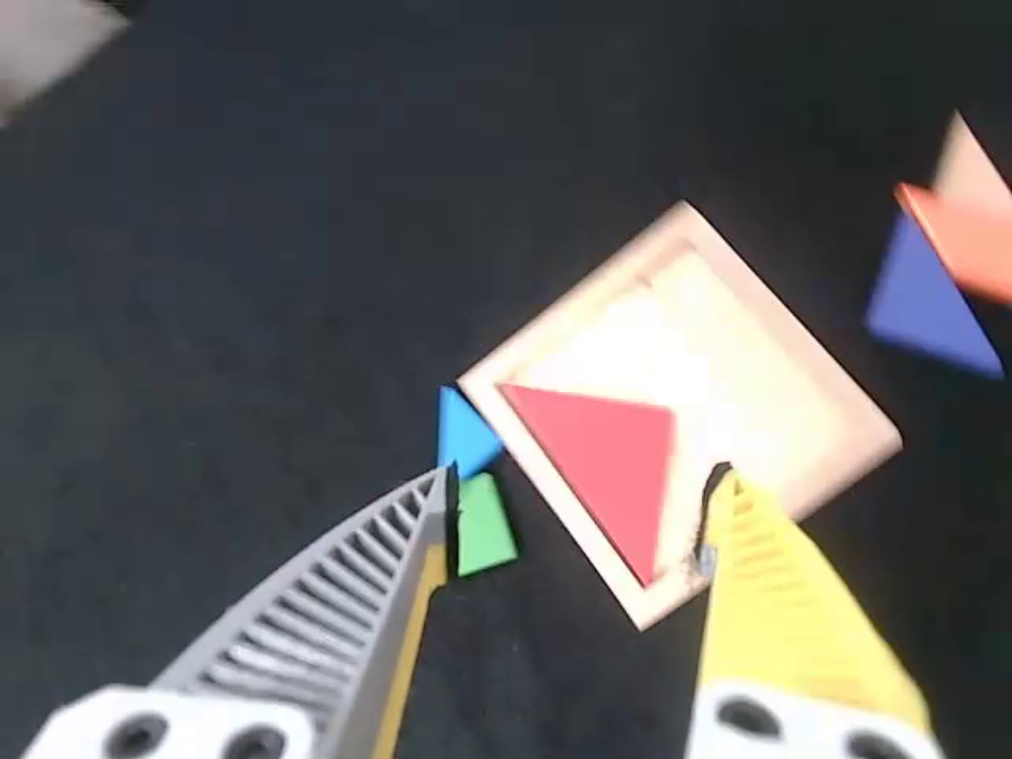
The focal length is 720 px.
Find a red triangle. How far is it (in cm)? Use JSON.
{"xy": [601, 451], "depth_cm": 29.0}
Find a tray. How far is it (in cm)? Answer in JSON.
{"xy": [823, 415], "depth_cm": 28.2}
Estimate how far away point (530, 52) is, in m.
0.34
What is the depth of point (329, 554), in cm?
10.3
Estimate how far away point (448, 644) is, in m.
0.29
